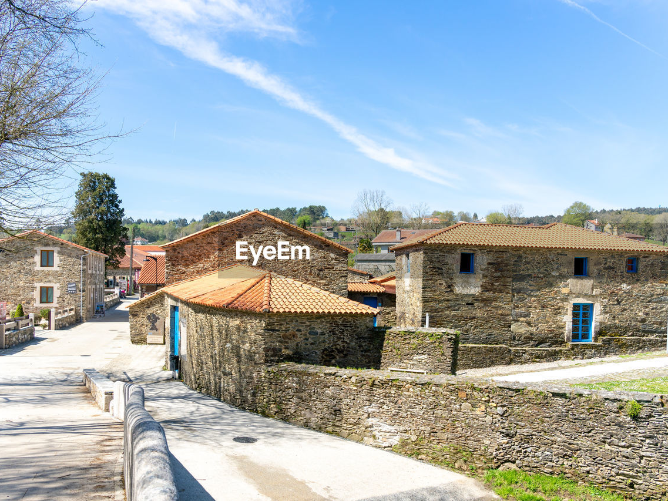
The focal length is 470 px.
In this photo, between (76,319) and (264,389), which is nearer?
(264,389)

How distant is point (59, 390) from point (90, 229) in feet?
128

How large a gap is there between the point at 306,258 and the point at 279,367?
799 centimetres

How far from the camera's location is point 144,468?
3.57m

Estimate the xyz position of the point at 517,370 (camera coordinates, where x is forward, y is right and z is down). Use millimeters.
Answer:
(19772, 7686, 5027)

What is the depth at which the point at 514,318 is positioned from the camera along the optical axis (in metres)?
21.7

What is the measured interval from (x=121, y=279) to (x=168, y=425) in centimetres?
6259

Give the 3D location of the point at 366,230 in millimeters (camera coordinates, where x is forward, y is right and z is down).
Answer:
(74975, 5145, -3183)

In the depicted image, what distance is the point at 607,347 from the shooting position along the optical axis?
73.6 ft

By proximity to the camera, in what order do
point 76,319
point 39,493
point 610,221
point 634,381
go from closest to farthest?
point 39,493 → point 634,381 → point 76,319 → point 610,221

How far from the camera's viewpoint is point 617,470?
8371 mm

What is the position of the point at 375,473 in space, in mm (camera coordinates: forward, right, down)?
(8255, 721, 3918)

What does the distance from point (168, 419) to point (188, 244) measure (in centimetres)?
938

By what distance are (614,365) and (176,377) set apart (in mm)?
17523

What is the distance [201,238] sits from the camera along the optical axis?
61.9 ft

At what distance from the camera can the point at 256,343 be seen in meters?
11.8

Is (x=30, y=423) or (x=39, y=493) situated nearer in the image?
(x=39, y=493)

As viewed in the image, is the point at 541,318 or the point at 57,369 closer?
the point at 57,369

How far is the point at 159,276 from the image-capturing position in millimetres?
35939

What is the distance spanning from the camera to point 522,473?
344 inches

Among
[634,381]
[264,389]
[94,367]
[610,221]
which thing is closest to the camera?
[264,389]

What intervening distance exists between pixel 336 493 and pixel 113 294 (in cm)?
4886

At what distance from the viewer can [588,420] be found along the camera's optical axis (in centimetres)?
856
